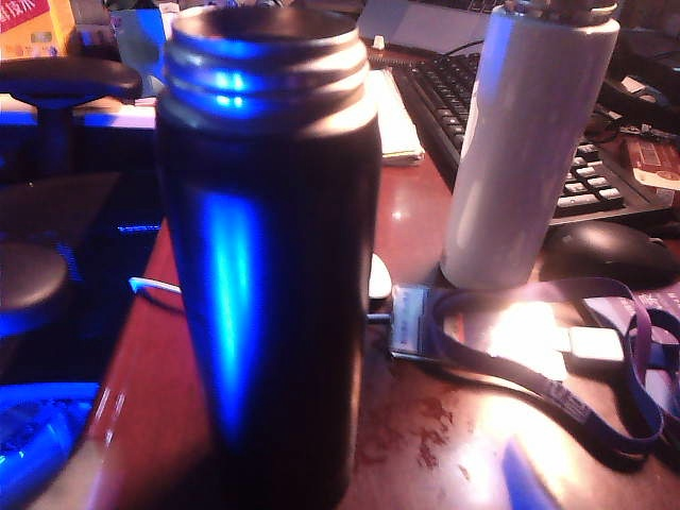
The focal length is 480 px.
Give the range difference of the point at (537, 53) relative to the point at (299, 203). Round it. About 5 in.
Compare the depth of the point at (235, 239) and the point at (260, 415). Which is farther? The point at (260, 415) is further away.
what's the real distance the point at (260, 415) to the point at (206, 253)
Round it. approx 3 in
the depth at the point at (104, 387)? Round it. It's roughly 11 in from the lens.
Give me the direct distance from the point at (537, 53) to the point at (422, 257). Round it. Straight line: 7 in.
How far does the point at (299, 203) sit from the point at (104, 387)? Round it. I get 8 in.
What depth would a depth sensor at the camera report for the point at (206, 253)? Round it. Somewhere near 5 in.
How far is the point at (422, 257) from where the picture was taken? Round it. I'd estimate 15 in.
